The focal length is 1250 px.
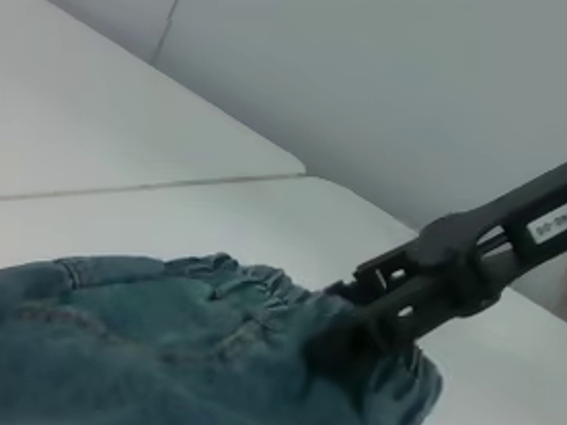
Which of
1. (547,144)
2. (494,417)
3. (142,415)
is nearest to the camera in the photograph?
(142,415)

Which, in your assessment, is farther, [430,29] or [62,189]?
[430,29]

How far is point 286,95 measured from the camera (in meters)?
0.91

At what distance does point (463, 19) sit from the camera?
849 millimetres

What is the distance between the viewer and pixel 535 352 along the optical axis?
0.72 metres

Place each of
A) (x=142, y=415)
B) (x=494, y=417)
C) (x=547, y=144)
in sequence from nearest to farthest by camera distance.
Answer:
(x=142, y=415) < (x=494, y=417) < (x=547, y=144)

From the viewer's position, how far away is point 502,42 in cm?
83.8

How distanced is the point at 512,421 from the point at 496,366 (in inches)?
2.44

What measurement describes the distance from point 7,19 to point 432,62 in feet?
0.99

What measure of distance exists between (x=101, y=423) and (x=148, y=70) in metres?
0.55

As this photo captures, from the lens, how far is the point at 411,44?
2.845ft

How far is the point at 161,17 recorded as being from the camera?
958 mm

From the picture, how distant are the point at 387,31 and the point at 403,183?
0.11 meters

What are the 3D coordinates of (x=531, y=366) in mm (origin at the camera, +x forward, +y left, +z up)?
(699, -138, -86)

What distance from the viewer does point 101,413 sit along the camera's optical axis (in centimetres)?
41.2

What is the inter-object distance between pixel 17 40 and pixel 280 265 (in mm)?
291

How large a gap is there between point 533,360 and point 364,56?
27.4 centimetres

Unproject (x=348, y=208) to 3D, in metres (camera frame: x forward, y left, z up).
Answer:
(0.825, -0.043, 0.003)

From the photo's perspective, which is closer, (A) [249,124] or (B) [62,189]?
(B) [62,189]

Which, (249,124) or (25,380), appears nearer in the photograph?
(25,380)

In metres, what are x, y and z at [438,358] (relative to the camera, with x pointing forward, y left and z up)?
(0.654, -0.081, -0.076)

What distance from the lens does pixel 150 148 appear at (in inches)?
30.00

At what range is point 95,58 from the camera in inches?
35.47
